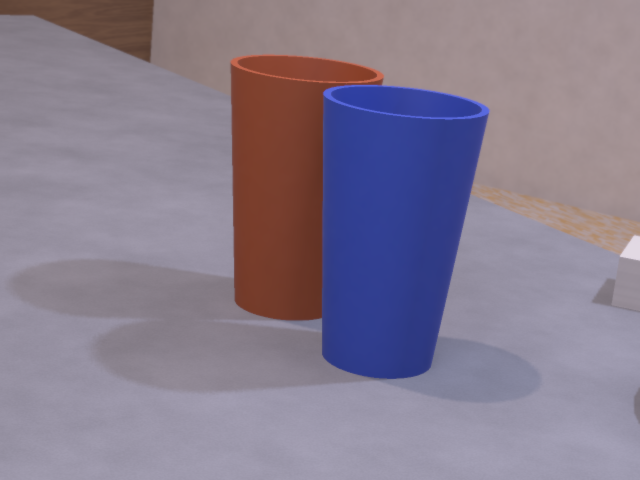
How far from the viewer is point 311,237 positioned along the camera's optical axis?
0.575 metres

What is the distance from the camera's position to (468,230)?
30.00 inches

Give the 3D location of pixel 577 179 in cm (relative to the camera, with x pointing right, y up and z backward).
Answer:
(76.6, 18.0, -393.9)

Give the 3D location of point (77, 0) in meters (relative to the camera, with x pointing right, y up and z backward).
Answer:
(-0.804, 0.794, -4.392)

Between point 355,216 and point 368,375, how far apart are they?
0.067 metres

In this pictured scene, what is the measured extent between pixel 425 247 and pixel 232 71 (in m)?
0.123

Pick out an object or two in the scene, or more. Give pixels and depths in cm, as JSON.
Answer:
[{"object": "cup", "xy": [281, 179], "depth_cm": 56.5}]

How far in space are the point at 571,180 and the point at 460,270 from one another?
3.339 metres

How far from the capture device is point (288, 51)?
4431 millimetres

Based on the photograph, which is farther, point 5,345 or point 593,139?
point 593,139

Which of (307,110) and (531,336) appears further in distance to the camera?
(531,336)

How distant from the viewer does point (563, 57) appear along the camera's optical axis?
3892 mm

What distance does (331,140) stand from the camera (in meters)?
0.515

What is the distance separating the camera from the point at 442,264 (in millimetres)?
525

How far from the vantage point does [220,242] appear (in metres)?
0.692

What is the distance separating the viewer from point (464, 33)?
4.056 meters

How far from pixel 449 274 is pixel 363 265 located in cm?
3.8
